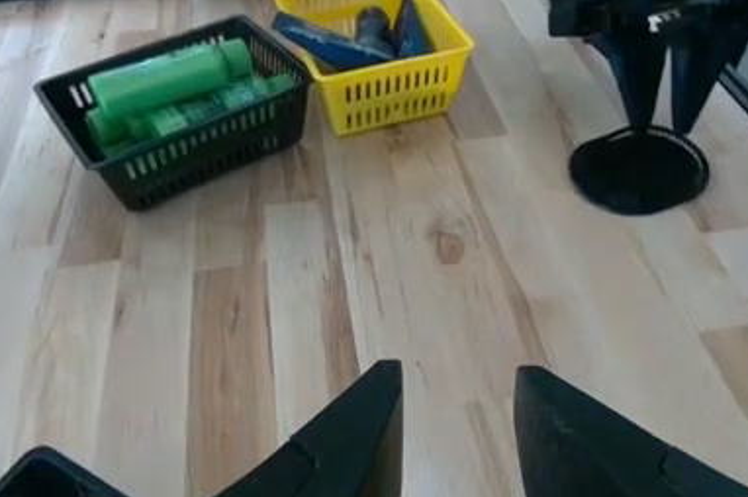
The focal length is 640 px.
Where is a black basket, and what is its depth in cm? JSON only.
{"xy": [187, 159], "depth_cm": 39.7}
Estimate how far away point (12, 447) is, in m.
0.304
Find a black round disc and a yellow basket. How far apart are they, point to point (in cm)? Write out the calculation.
Black round disc: at (639, 169), depth ≈ 42.3 cm
Yellow basket: at (404, 90), depth ≈ 43.7 cm
Difference in the image plane ≈ 16.7 cm
Depth difference = 43.7 - 42.3 = 1.4 cm
Straight-line distance = √(difference in the image plane² + depth difference²) = √(16.7² + 1.4²) = 16.8 cm
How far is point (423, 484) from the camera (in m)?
0.290
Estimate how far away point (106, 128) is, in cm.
39.7
